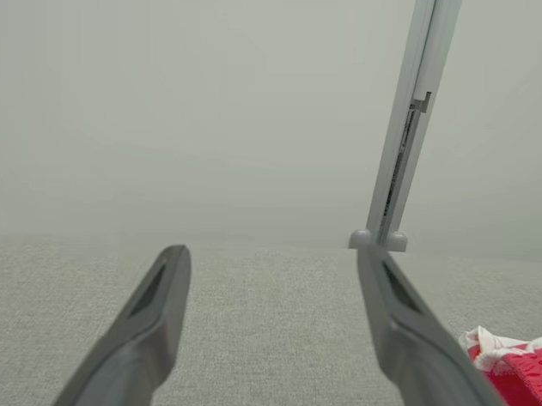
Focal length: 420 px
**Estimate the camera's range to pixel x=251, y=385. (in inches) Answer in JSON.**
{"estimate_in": 10.2}

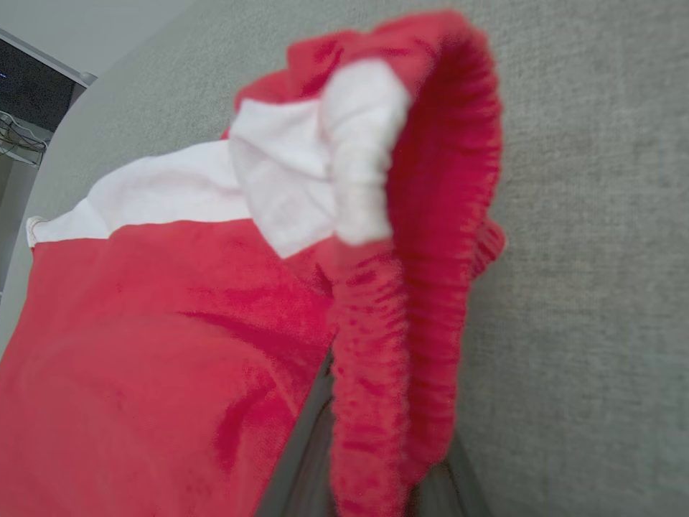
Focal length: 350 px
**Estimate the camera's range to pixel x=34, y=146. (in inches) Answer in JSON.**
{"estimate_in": 53.0}

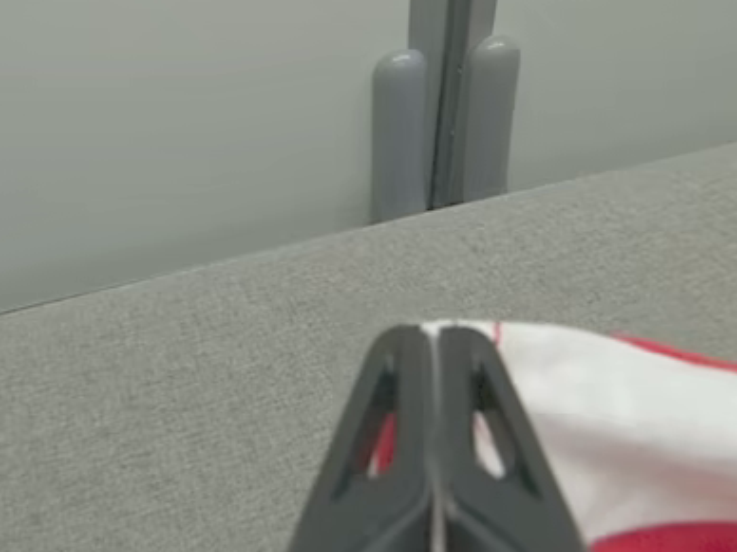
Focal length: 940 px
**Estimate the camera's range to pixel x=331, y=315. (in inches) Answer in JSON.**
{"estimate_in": 12.6}

